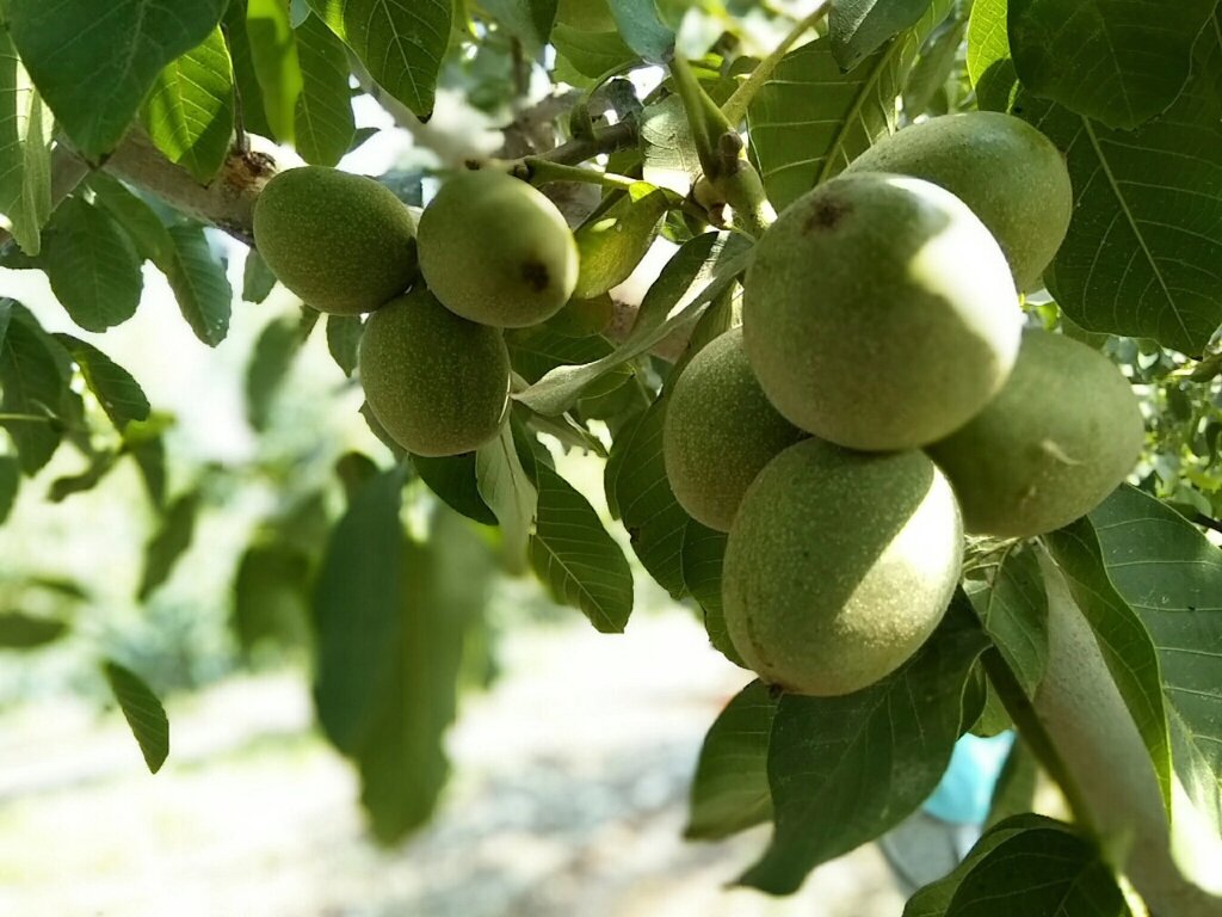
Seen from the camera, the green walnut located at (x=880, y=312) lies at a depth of eleven inches.
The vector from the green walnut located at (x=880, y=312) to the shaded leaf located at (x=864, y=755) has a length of three inches.
